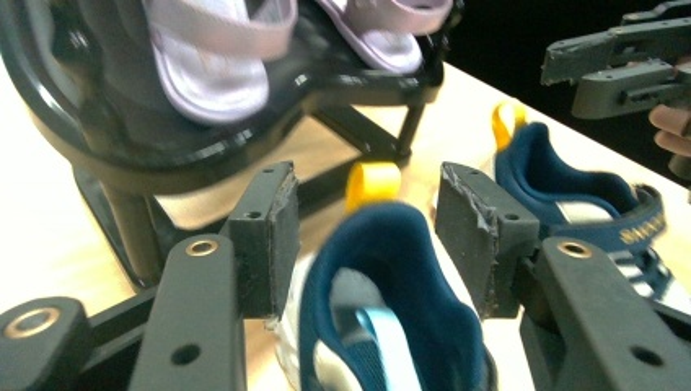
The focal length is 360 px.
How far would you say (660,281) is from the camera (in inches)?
8.76

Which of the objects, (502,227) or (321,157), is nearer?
(502,227)

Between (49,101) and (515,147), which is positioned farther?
(515,147)

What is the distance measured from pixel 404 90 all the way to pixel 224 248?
0.709 ft

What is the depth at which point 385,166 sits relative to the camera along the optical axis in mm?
172

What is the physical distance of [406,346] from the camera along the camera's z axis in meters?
0.16

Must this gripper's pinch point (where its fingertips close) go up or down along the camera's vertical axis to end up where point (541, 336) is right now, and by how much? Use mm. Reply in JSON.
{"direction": "down", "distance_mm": 32}

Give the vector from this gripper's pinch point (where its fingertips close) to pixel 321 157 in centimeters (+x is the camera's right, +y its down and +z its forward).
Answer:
(-2.8, -3.3, 24.1)

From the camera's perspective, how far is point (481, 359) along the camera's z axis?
0.428ft

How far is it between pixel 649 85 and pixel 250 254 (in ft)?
0.71

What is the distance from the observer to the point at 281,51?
0.17 metres

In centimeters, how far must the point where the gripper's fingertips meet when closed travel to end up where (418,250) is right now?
7.3

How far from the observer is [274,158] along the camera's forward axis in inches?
13.12

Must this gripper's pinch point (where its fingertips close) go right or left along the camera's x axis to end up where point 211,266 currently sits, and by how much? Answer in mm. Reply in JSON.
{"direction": "left", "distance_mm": 30}

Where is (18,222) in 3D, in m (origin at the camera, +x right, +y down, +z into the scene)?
(-0.222, 0.018, 0.238)

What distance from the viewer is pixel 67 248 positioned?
0.23 m

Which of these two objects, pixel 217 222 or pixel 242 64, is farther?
pixel 217 222

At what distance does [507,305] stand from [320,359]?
0.07 m

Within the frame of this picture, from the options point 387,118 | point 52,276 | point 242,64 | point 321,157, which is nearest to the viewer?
point 242,64

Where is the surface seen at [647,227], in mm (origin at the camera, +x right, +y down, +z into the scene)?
(181, 19, 210)

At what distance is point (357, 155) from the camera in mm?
362

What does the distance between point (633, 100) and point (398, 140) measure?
19.6 cm

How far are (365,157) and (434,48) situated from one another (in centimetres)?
11.3

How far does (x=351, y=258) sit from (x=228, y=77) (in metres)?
0.11

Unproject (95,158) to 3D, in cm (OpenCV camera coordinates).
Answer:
(-10.5, -1.6, 14.8)

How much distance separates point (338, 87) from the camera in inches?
9.07

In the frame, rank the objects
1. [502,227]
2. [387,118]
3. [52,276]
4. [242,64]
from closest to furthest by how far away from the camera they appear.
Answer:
[502,227] → [242,64] → [52,276] → [387,118]
